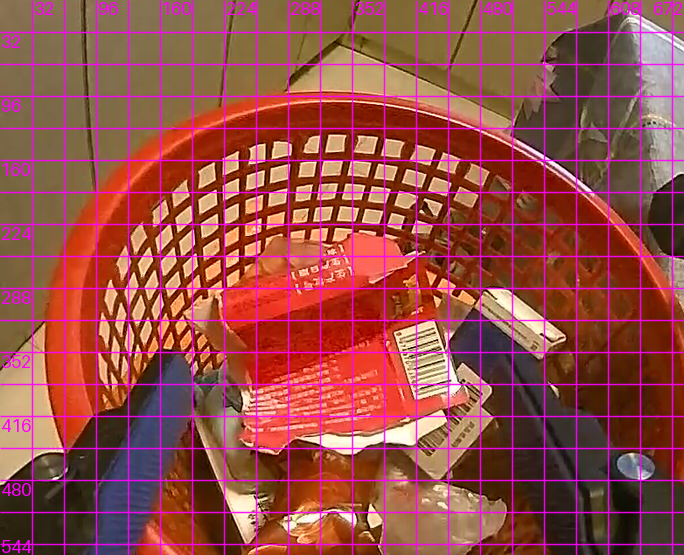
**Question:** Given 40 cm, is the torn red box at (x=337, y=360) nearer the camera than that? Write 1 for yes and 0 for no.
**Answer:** 1

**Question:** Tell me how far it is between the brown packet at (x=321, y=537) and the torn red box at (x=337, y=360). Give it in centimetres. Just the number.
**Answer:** 7.7

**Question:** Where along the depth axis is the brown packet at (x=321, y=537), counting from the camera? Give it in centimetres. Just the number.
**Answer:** 15.4

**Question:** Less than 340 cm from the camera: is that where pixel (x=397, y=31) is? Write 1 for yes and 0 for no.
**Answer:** 1

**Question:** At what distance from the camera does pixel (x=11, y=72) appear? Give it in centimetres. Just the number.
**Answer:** 50.4

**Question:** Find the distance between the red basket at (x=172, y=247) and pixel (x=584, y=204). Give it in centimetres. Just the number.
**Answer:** 16.1

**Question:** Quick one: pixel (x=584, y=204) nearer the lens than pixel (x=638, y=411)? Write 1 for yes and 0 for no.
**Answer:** 0

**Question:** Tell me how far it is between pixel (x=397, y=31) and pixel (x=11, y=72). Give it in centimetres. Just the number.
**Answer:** 133.1

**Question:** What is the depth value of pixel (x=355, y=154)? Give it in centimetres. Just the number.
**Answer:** 22.2

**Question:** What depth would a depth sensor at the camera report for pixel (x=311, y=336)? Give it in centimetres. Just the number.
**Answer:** 20.2

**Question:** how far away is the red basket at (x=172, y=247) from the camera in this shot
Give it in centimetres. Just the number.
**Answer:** 18.9

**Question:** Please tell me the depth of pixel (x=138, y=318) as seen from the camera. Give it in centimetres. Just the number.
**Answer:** 18.2

